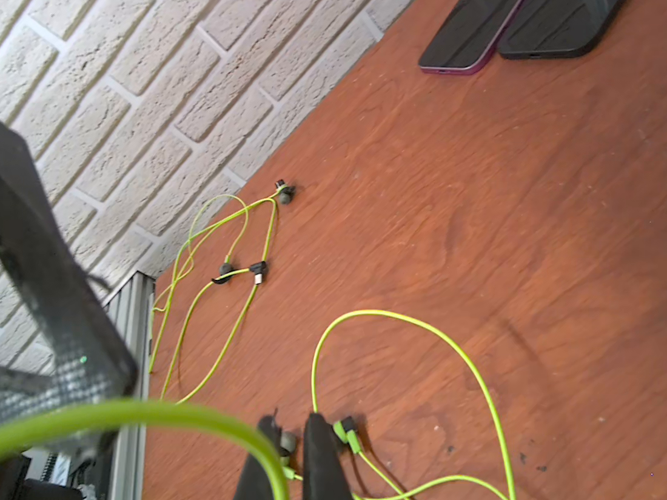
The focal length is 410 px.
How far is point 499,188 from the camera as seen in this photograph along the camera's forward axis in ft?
0.859

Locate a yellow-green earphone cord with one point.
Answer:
[124, 419]

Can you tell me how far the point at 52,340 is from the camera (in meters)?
0.073

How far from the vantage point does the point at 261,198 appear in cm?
46.0

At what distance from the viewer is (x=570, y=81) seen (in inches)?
10.32

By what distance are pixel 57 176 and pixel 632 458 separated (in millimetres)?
584

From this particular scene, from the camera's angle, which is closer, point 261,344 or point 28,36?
point 261,344

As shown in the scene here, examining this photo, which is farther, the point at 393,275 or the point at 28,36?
the point at 28,36

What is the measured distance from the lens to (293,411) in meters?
0.291

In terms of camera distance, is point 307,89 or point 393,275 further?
point 307,89

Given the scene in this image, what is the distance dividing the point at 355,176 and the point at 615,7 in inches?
7.98

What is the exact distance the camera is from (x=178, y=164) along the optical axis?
52.6cm

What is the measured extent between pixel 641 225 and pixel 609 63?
0.344ft

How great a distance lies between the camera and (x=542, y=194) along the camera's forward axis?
0.243m

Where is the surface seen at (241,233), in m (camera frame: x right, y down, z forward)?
(-0.106, -0.019, 0.454)

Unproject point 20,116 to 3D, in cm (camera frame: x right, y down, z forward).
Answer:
(-37.0, -14.7, 43.6)

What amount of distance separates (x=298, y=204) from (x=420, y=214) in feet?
0.479

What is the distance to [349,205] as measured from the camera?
1.150 feet
